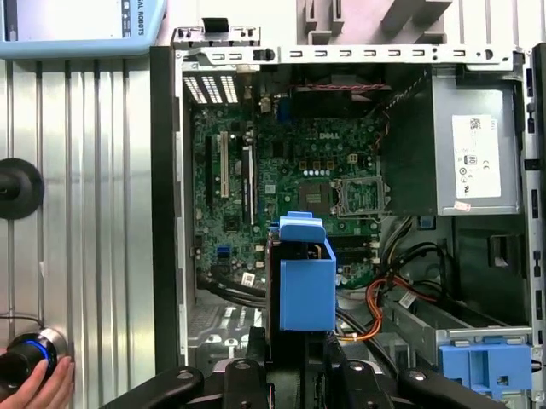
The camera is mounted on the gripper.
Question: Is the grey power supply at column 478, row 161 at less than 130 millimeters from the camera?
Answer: nope

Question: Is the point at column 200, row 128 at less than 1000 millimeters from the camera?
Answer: yep

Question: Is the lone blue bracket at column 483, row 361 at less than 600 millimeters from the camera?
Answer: yep

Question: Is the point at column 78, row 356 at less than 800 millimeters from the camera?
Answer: yep

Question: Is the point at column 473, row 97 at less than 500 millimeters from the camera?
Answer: yep

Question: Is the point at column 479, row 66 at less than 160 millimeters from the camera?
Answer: nope

